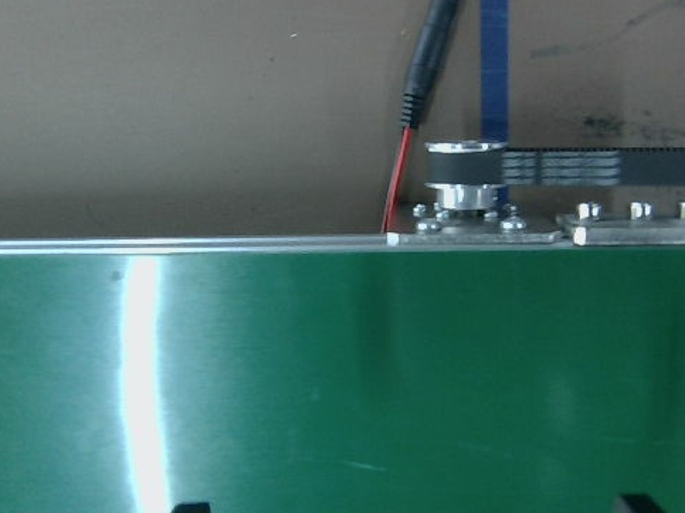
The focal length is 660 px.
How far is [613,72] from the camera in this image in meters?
0.237

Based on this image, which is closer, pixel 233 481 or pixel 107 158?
pixel 233 481

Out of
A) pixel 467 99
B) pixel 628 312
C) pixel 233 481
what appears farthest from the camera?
pixel 467 99

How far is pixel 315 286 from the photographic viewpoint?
0.191 meters

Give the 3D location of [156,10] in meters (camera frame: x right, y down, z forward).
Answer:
(-0.069, -0.092, 0.248)

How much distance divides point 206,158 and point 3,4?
0.095m

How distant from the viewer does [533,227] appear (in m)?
0.188

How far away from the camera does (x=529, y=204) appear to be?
248 mm

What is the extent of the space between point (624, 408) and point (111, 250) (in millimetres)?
159

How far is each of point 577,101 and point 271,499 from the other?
6.93 inches

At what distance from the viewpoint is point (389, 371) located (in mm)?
194

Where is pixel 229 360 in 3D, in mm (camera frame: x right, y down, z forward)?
(-34, 32, 199)

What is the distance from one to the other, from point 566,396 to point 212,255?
112mm

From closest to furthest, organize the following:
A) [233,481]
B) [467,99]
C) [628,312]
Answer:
[628,312] → [233,481] → [467,99]

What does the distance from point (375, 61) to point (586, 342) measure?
127mm

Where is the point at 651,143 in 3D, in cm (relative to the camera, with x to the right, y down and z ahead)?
(11.5, -4.2, 24.1)

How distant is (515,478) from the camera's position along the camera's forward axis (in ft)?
0.647

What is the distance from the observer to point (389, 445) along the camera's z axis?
19.9 cm

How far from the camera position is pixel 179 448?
20.6 centimetres

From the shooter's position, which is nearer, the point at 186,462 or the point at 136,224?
the point at 186,462

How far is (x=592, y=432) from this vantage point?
0.192 meters

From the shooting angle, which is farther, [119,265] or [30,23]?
[30,23]

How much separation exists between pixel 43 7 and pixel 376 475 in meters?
0.210
